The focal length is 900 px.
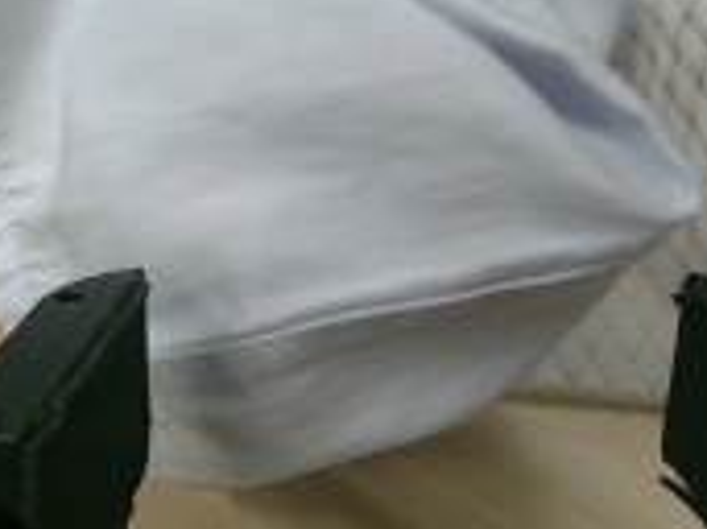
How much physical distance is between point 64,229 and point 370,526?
7.3cm

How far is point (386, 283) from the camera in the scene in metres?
0.096

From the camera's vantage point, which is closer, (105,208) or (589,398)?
(105,208)

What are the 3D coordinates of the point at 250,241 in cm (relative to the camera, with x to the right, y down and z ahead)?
(-1.1, -0.3, 9.9)

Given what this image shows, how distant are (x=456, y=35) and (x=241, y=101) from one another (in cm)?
2.4

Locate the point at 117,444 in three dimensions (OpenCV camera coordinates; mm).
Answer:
(-22, 17, 83)

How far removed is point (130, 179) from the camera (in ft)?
0.348

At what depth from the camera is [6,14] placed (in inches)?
4.65

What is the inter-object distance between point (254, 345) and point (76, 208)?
0.031 meters

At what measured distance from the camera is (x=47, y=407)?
69 millimetres

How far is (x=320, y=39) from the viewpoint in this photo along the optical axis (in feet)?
0.314

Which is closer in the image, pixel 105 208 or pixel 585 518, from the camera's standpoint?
pixel 105 208

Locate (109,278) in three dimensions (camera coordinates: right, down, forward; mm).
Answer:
(-25, 2, 93)

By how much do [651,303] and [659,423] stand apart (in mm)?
21

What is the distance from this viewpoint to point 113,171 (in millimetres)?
107

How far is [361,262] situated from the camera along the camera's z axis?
0.315 ft

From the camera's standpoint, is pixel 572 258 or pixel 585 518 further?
pixel 585 518

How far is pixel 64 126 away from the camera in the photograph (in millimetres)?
114

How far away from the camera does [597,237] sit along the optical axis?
0.302ft

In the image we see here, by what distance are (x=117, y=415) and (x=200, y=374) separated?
0.023 meters

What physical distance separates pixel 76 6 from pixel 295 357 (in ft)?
0.186
